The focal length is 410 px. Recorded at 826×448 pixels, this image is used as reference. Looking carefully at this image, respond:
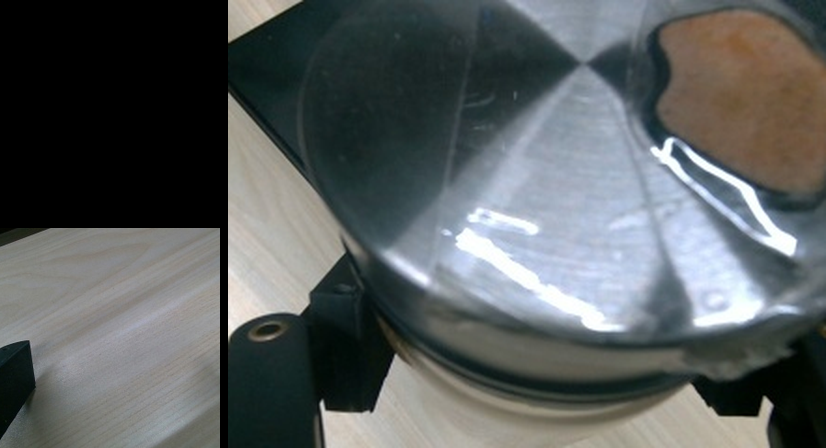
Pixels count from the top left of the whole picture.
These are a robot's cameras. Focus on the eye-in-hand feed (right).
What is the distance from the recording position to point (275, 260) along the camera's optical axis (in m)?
0.311

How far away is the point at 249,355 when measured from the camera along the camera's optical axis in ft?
0.198

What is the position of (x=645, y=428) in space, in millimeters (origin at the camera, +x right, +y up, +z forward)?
(94, -163, 332)

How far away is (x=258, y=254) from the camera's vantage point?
1.012 feet

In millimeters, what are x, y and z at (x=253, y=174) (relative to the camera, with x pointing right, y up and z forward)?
(-231, 42, 321)

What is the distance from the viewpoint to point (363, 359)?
0.075m

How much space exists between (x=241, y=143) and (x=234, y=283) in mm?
120

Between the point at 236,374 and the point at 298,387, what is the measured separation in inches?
0.42

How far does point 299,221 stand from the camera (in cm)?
32.2

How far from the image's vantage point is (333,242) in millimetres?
324

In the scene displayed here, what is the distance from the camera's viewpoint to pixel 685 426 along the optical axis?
0.340 m

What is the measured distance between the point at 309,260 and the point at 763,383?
0.326 meters

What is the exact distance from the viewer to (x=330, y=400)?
0.075 metres

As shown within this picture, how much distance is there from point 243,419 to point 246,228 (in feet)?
1.066

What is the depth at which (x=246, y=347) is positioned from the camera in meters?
0.062

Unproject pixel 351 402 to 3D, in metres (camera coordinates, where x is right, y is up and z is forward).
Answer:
(-0.034, -0.034, 0.075)

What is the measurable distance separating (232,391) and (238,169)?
34.1 cm
